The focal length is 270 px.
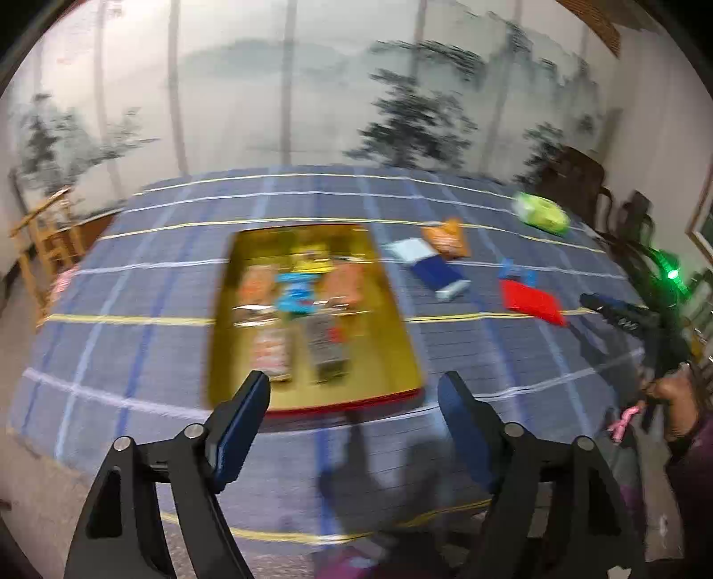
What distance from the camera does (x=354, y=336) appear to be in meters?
0.289

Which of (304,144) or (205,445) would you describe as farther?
(304,144)

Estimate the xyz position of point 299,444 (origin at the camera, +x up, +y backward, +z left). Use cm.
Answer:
(-11.9, -20.7, 4.6)

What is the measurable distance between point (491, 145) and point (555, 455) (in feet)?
4.871

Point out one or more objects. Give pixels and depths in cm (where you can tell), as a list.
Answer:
- green packet [539, 212]: 51.7 cm
- orange packet [448, 238]: 37.8 cm
- red packet [530, 303]: 34.0 cm
- wooden chair [49, 232]
- small blue packet [517, 270]: 40.5 cm
- gold tin tray [388, 343]: 27.9 cm

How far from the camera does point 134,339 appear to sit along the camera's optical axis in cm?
25.0

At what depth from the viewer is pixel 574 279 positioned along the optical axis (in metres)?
0.421

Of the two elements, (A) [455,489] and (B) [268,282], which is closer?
(A) [455,489]

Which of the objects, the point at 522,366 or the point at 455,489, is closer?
the point at 455,489

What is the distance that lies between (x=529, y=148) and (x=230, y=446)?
1690mm

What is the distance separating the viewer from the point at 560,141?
1.049 metres

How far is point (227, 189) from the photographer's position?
1.700 ft

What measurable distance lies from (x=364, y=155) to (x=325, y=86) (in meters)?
0.360

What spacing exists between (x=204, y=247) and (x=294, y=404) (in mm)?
287

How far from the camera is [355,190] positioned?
538mm

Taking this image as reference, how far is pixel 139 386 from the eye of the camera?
21.4cm

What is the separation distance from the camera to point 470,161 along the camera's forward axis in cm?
115.6

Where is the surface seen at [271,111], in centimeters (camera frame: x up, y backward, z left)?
(78.1, -88.3, 34.1)
